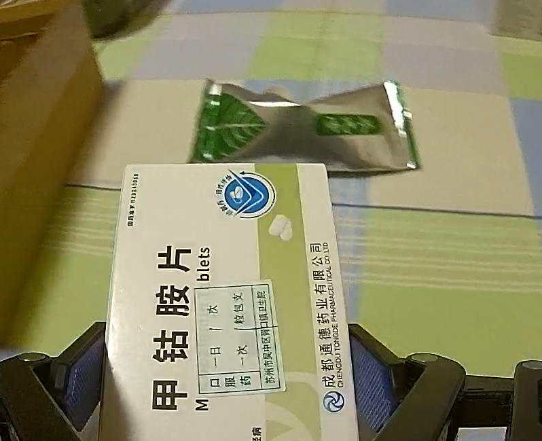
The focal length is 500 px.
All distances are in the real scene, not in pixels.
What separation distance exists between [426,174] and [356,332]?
1.079 ft

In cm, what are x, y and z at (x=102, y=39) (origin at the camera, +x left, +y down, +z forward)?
(23.1, -25.3, 64.7)

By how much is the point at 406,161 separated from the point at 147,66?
33.6 cm

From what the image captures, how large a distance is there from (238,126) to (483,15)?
417mm

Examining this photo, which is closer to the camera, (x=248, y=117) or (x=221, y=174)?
(x=221, y=174)

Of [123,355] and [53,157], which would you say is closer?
[123,355]

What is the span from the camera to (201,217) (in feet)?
0.462

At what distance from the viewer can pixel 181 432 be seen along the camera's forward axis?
4.38 inches

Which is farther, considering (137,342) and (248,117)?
(248,117)

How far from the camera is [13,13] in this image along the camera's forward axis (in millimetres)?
463

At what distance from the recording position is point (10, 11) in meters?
0.462

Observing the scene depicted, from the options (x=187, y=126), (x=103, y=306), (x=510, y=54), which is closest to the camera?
(x=103, y=306)

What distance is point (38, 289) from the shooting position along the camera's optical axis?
1.221ft

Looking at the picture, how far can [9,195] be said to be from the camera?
1.158 ft

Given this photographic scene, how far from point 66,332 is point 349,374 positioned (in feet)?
0.929

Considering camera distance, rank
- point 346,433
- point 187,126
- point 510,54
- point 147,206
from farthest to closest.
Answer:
point 510,54, point 187,126, point 147,206, point 346,433

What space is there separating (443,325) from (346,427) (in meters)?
0.238

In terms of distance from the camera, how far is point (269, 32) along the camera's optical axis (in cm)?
61.5

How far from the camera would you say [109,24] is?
63.6cm

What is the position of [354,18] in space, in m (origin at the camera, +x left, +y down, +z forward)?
(-0.115, -0.266, 0.627)

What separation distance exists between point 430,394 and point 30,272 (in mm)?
380

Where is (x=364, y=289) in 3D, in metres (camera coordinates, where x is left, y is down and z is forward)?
(-0.067, 0.049, 0.357)

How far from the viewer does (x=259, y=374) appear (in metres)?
0.119
